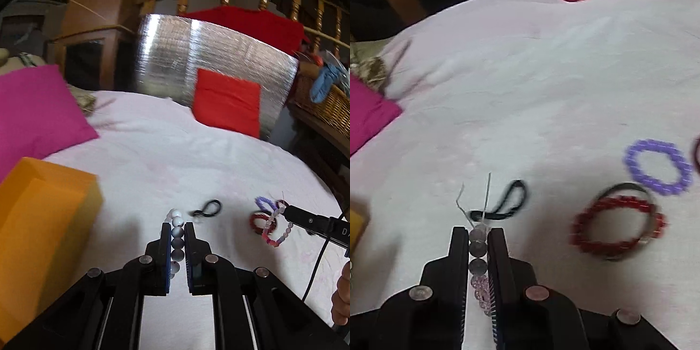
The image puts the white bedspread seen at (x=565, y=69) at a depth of 15.0 inches.
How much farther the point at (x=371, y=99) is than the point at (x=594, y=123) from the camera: 10.3 inches.
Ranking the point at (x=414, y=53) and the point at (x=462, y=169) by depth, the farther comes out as the point at (x=414, y=53).
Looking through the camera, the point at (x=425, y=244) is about 11.5 inches away.
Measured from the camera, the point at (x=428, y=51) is 23.4 inches away.
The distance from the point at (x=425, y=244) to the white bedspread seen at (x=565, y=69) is 11.1 inches.
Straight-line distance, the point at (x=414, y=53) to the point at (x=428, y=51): 1.6 inches.
